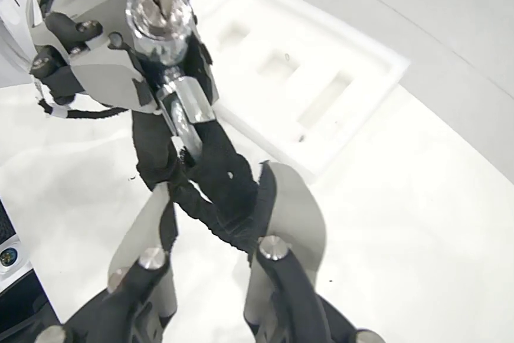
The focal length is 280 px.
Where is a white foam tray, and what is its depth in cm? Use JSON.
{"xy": [385, 64], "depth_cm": 37.4}
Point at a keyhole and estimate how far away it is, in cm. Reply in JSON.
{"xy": [154, 12], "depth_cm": 8.3}
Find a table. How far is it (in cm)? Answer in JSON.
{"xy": [442, 216], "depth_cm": 35.2}
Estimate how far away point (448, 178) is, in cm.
36.1
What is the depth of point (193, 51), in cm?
10.9
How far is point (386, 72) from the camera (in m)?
0.37
